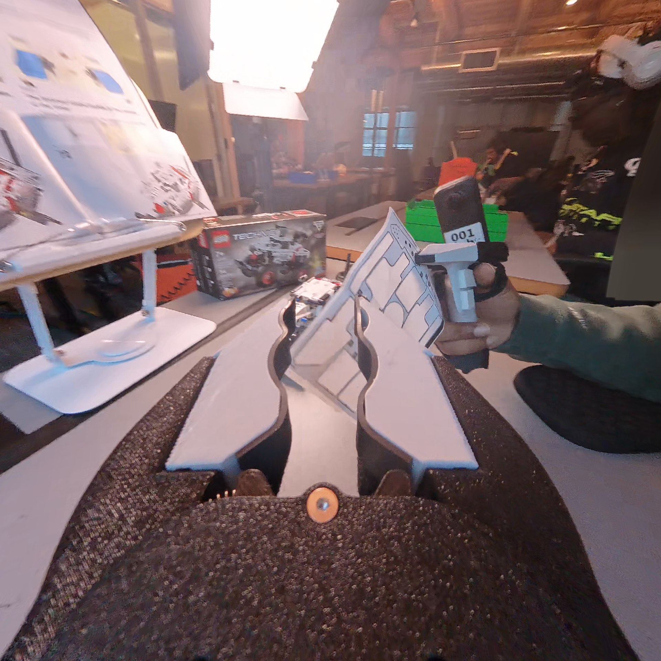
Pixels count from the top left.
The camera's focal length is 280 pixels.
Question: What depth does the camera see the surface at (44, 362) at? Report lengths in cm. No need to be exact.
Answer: 38

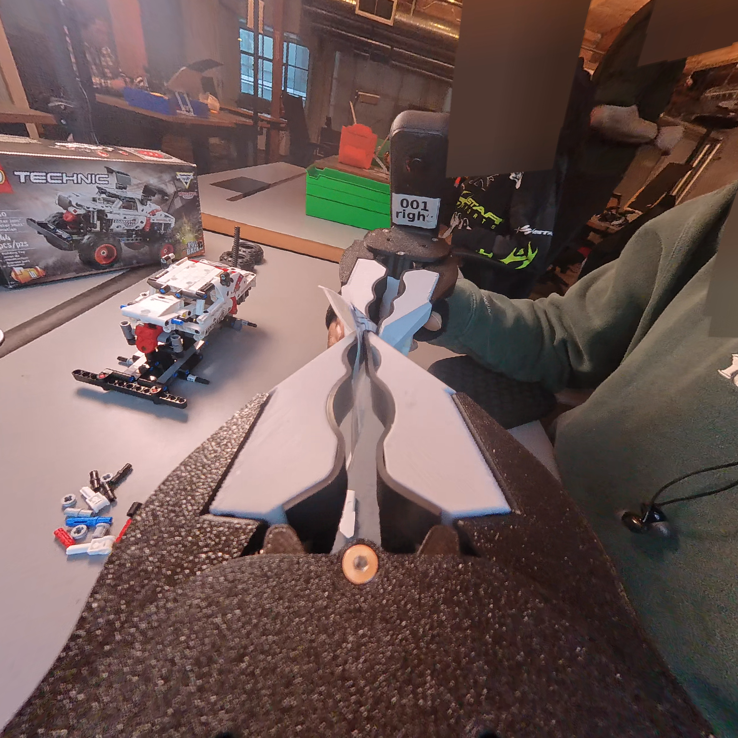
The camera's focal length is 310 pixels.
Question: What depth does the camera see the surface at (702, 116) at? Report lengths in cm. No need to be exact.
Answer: 400

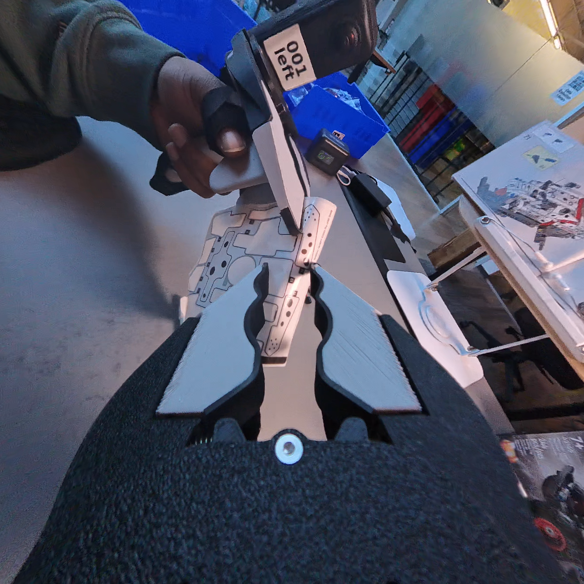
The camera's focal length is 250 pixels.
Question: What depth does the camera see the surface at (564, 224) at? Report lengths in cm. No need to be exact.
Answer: 31

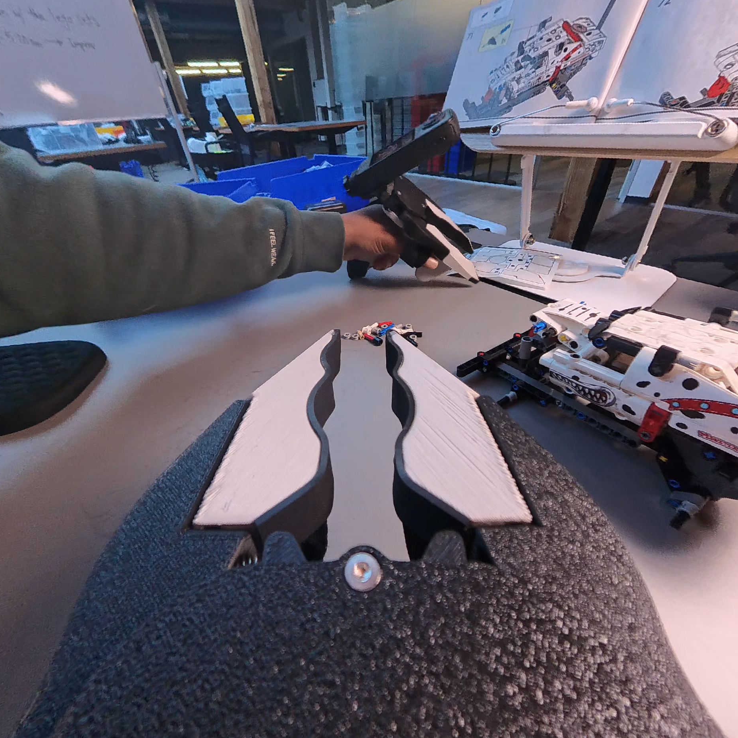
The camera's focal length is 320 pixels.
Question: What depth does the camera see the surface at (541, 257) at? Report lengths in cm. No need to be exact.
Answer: 44

